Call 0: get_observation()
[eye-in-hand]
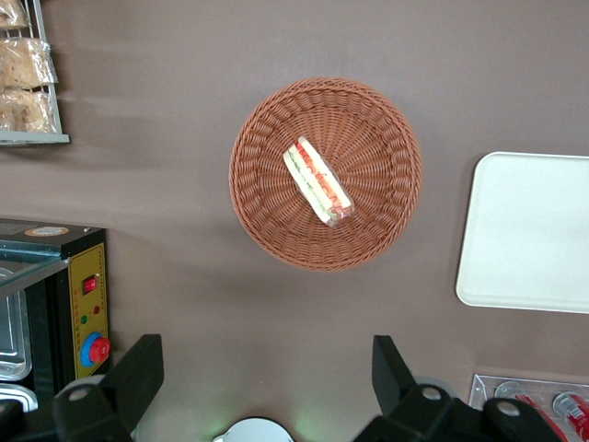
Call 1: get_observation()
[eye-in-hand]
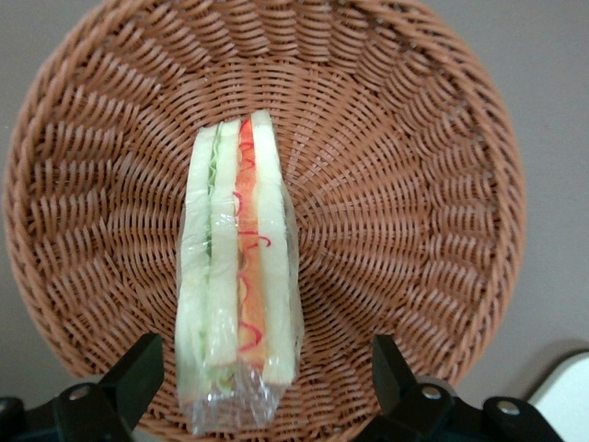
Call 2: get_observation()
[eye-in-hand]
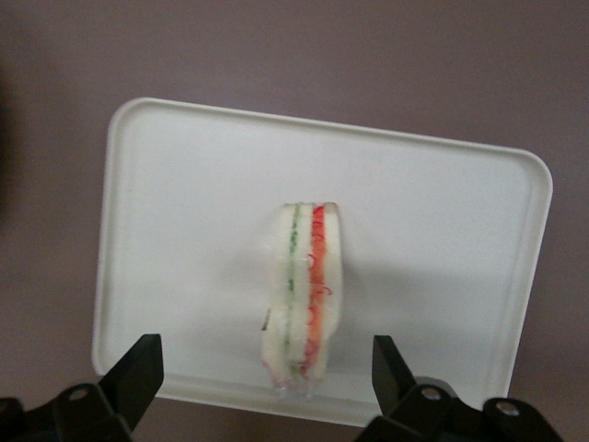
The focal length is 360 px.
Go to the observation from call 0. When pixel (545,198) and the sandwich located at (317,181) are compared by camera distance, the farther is pixel (545,198).
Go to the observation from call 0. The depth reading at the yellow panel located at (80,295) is 0.58 meters.
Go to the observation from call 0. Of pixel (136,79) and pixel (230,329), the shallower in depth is pixel (136,79).
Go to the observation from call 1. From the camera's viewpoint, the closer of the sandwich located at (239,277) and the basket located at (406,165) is the sandwich.
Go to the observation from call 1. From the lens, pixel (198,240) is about 0.17 meters away.
